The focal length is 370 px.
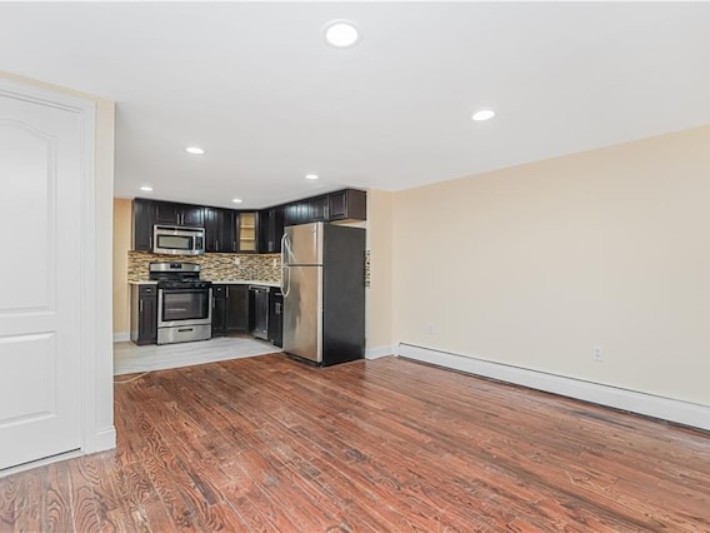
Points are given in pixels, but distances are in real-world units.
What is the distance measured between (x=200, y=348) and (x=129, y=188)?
240 centimetres

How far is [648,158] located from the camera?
3.10 meters

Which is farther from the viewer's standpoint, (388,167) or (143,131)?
(388,167)

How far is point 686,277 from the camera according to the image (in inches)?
116

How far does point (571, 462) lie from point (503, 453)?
392 millimetres

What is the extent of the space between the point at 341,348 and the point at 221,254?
329cm

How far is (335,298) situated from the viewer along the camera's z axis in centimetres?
460

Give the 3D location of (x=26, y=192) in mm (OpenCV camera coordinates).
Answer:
(-1866, -423, 2018)

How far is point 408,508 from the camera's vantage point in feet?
6.00

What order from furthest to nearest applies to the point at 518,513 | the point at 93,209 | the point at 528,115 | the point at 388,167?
1. the point at 388,167
2. the point at 528,115
3. the point at 93,209
4. the point at 518,513

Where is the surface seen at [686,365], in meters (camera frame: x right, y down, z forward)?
(2.52, 0.76, 2.93)

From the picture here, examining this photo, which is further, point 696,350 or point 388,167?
point 388,167

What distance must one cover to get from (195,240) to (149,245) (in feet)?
2.27

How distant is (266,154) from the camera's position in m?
3.40

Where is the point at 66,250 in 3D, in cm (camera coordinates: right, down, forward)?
(-173, -9, 214)

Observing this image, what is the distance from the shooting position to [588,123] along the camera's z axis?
2.76 metres

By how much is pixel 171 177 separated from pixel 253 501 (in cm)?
362

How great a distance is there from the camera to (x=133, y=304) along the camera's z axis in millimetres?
5542

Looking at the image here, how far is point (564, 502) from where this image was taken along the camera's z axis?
1926 millimetres

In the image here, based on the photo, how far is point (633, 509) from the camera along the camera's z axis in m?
1.89

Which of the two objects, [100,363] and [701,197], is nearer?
[100,363]

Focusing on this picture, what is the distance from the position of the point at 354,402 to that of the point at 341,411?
0.76 feet

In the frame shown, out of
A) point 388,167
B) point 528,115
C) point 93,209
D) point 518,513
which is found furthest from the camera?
point 388,167
